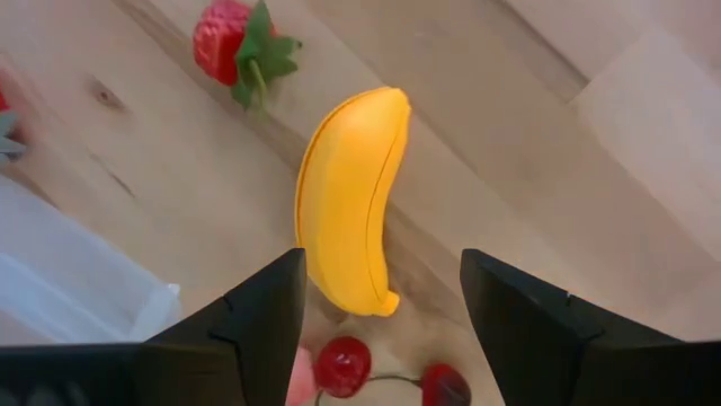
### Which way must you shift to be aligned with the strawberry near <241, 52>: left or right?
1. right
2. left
2

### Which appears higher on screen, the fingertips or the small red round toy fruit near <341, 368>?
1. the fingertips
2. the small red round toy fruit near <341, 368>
1

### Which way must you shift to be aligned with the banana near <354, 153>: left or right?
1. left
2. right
1

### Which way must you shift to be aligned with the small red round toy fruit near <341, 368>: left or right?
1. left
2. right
1

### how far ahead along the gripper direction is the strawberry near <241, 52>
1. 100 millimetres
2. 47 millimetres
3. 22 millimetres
2

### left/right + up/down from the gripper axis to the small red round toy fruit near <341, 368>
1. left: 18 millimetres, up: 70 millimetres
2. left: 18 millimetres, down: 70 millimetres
2

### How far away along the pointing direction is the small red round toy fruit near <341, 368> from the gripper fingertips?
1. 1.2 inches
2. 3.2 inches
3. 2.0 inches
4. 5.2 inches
1

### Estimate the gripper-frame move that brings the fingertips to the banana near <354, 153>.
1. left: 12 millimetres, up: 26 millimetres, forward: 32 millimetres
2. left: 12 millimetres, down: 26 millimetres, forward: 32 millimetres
1

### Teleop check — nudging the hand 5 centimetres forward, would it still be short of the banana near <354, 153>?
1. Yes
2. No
2

